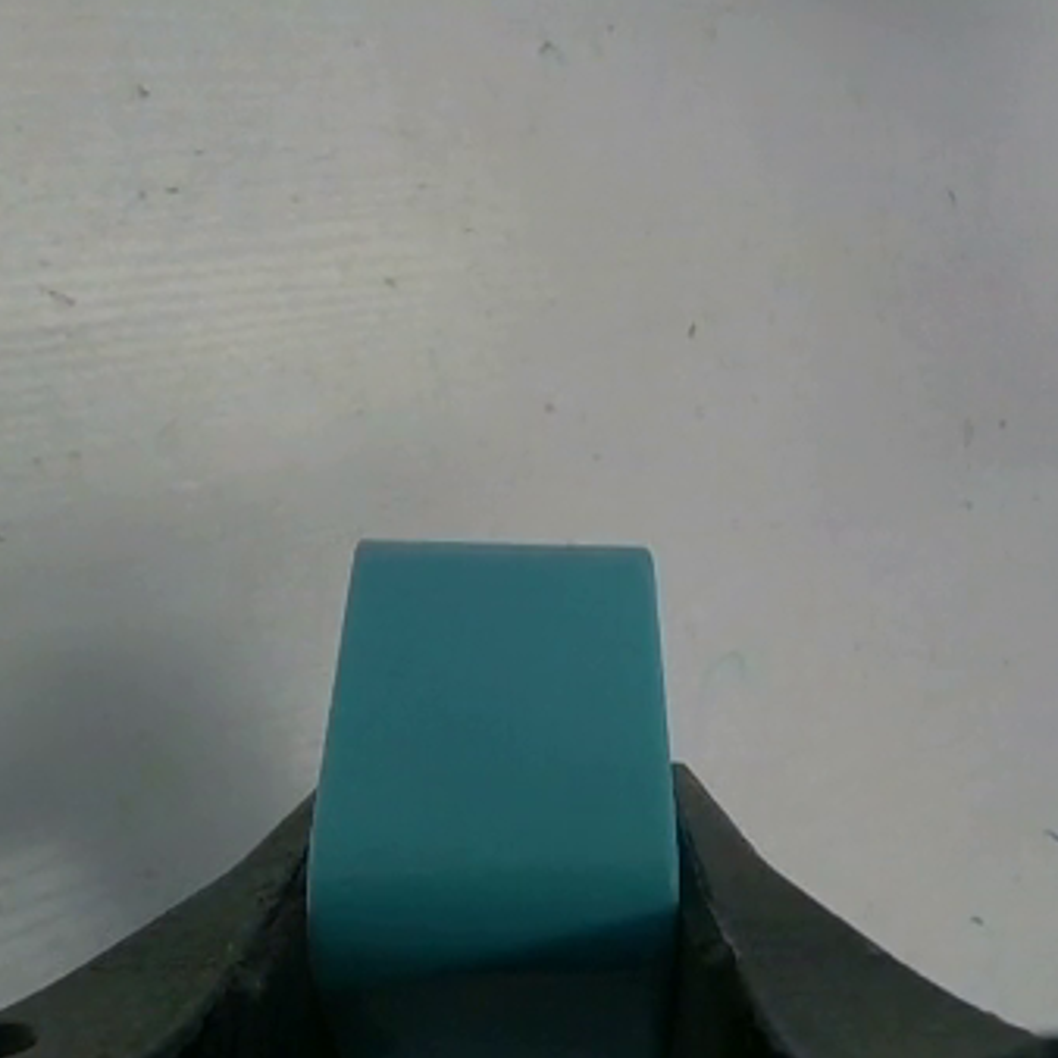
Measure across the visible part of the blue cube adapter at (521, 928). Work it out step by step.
Physical size ≈ 3.0 cm
Opposite edges: (311, 928), (674, 928)
Apparent size = 674 − 311 = 363 px
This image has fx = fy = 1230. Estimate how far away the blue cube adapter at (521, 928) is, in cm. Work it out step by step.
Distance = focal length × physical size / apparent size = 1230 × 3.0 / 363 = 10.2 cm
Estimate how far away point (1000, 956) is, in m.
0.361
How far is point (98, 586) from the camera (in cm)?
21.7
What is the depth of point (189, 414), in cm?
22.5
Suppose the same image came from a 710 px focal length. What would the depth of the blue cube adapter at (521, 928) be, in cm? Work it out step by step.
Distance = focal length × physical size / apparent size = 710 × 3.0 / 363 = 5.9 cm
